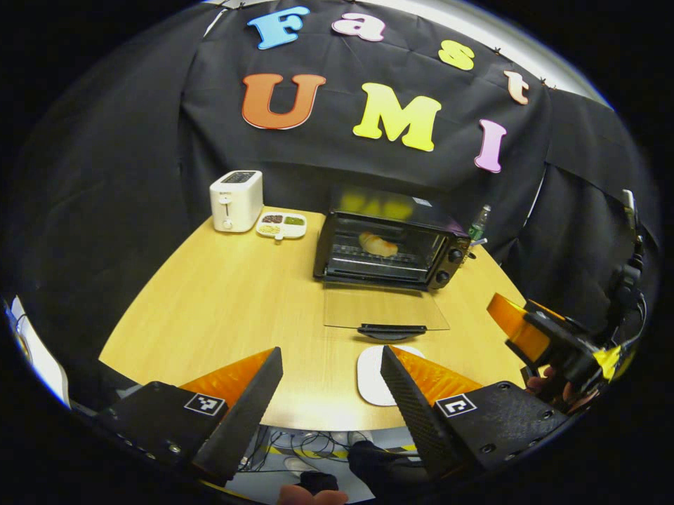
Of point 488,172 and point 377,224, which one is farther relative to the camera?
point 488,172

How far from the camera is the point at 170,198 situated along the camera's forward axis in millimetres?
702

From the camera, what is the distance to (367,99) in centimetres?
70.9

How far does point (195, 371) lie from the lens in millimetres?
266

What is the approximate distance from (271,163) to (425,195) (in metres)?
0.694

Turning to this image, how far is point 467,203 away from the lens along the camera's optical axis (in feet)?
3.140

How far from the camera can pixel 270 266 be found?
1.786 ft

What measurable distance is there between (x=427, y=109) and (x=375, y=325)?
39.16 inches

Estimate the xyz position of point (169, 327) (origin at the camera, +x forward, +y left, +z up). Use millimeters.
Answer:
(319, 322, -161)

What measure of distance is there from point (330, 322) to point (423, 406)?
1.215ft

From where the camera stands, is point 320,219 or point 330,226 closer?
point 330,226

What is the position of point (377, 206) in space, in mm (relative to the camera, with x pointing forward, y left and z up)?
(492, -91, 118)

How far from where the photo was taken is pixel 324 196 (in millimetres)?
933

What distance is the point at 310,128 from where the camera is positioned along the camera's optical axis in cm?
76.2

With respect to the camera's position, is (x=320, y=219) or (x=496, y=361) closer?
(x=496, y=361)

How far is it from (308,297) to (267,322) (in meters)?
0.113

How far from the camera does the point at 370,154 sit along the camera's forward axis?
854 mm

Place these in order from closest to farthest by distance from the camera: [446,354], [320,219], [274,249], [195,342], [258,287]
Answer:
[195,342] → [446,354] → [258,287] → [274,249] → [320,219]

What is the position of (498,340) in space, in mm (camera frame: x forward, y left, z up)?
(417, -409, -250)

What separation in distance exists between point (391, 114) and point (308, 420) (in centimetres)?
110.7

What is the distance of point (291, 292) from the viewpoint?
48.2 cm

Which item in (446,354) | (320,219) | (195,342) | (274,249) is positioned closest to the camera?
(195,342)

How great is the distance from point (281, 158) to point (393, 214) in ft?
1.966
